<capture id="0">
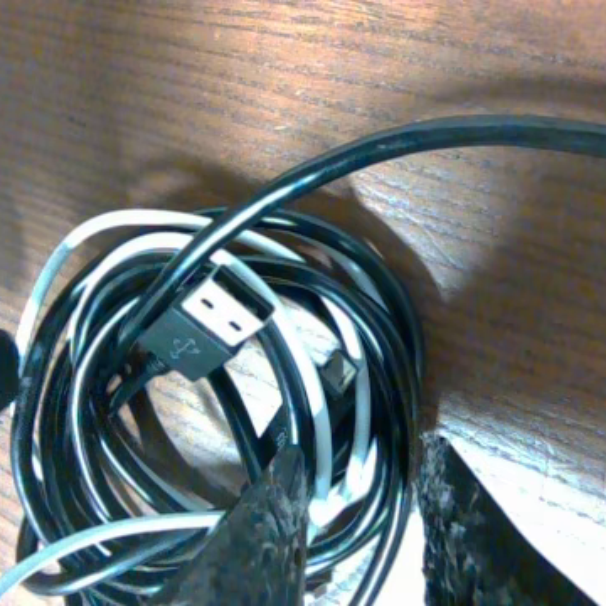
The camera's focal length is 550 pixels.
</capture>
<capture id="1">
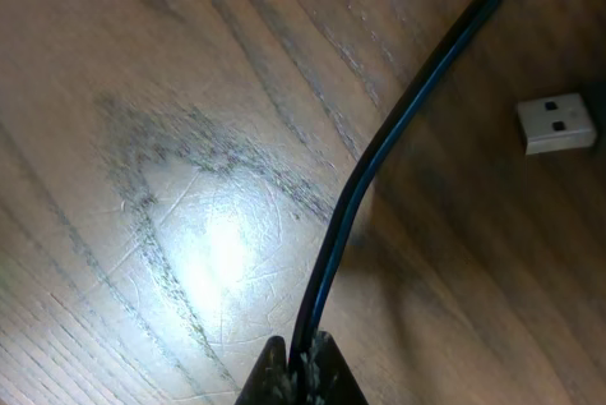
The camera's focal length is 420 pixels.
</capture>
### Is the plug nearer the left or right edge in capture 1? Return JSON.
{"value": "right"}

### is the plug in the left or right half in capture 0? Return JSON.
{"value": "left"}

